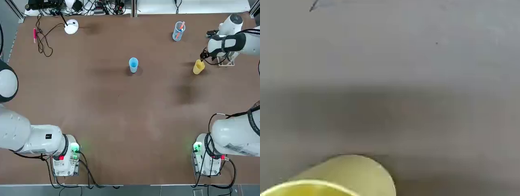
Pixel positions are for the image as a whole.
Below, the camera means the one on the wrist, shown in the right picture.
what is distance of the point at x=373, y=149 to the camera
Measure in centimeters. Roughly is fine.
about 24 centimeters

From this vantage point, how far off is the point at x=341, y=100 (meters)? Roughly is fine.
about 0.24 meters

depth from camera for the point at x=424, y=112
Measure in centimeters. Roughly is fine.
about 24 centimeters

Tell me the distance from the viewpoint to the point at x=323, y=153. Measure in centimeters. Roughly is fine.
about 25 centimeters

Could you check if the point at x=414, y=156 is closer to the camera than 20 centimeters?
no

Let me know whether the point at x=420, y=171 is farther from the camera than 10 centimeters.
yes

